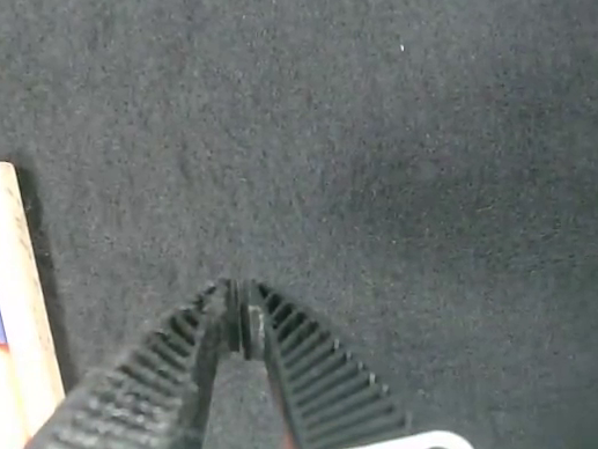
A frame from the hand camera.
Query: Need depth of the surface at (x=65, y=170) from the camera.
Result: 16.9 centimeters
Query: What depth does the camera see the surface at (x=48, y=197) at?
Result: 17.0 centimeters
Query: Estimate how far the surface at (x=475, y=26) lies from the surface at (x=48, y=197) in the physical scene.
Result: 14.6 centimeters
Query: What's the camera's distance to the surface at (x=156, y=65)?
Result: 16.7 centimeters
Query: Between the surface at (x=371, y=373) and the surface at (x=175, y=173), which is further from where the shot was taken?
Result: the surface at (x=175, y=173)
